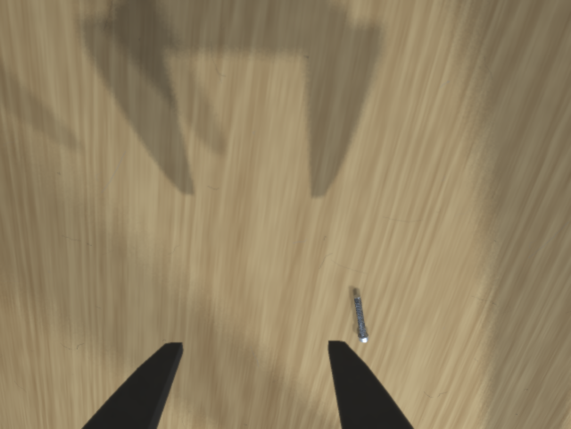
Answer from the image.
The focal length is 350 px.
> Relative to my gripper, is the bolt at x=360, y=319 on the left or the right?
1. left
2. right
2
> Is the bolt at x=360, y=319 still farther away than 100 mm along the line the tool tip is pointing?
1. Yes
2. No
2
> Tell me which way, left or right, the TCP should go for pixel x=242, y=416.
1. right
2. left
2
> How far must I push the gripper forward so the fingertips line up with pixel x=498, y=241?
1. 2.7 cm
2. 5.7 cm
2
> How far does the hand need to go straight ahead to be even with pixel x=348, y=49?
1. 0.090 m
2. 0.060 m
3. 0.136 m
2
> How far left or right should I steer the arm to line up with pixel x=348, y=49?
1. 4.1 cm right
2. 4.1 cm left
1
